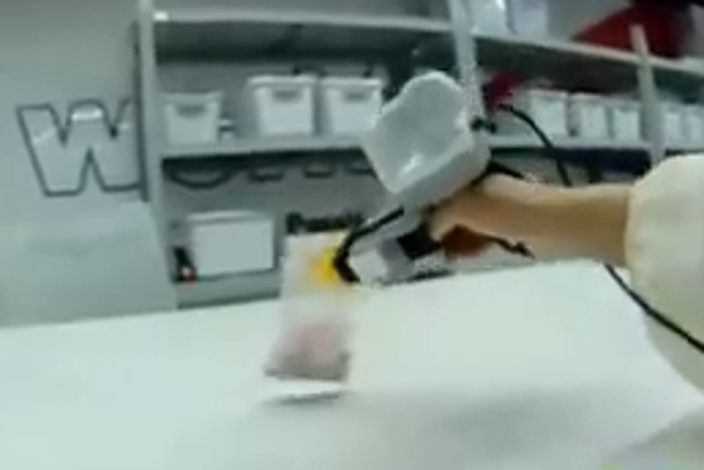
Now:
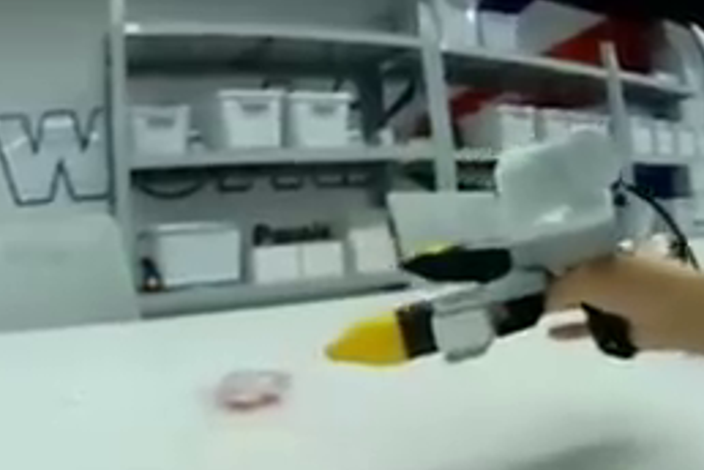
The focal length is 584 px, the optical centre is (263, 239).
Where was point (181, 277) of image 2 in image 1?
[214, 267]
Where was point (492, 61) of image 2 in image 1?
[522, 46]
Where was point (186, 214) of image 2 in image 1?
[219, 203]
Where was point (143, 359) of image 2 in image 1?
[181, 350]
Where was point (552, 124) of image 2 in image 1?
[582, 108]
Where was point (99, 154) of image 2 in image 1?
[129, 144]
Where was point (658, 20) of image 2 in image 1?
[687, 5]
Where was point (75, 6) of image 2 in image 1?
out of view
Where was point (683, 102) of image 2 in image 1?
out of view
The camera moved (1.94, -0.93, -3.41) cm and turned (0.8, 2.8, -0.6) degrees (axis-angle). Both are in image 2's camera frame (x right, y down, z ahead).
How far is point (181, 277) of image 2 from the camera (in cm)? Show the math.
Match in image 1: (214, 267)
Lens distortion: small
With the camera's turn undone = (214, 267) rotated by (-0.8, -2.8, 0.6) degrees = (185, 275)
Disparity in x = 185 - 181 = 4 px, too small to triangulate
Depth by eye: about 251.9 cm
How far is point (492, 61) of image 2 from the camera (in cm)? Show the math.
Match in image 1: (522, 46)
Lens distortion: too large to triangulate
Depth by eye: about 289.0 cm
